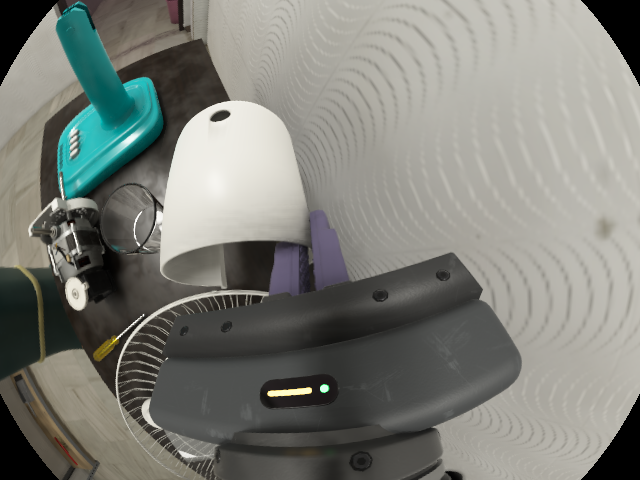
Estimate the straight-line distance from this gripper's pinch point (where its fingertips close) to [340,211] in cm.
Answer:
28.4

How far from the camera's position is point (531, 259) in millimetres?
134

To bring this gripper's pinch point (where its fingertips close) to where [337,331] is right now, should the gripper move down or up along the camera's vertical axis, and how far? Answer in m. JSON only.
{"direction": "down", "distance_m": 0.035}

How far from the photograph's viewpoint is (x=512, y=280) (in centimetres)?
16.0

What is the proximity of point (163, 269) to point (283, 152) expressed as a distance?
4.33 inches

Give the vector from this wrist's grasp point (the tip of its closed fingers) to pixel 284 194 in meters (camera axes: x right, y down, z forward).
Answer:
(-0.012, -0.015, -0.035)

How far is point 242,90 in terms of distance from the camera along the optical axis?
2.175 feet

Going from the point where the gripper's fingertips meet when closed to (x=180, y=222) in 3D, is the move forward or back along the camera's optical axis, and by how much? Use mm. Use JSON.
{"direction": "back", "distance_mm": 60}

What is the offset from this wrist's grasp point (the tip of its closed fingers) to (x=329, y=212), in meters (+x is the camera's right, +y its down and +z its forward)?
(0.029, -0.050, 0.319)

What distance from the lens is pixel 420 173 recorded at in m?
0.227

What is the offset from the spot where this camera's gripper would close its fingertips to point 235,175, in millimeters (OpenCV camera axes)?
(-36, -24, -49)

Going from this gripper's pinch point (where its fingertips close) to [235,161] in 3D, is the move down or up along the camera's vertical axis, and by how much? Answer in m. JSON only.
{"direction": "up", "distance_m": 0.033}

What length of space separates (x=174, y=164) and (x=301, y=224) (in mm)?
97

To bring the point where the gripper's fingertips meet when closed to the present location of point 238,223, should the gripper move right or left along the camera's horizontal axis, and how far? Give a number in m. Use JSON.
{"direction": "left", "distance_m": 0.029}

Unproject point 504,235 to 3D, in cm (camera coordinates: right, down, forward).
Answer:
(18.5, -0.4, 15.8)

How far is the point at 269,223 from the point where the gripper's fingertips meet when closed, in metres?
0.053

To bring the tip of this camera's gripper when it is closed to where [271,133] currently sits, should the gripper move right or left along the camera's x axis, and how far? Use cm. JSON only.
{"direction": "left", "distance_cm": 2.5}

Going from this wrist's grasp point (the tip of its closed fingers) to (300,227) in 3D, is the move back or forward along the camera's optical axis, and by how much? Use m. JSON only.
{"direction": "back", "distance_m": 0.033}

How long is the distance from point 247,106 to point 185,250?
11.2 cm

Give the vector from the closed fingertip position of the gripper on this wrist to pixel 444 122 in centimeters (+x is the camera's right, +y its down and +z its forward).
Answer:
(13.5, -10.9, 1.7)
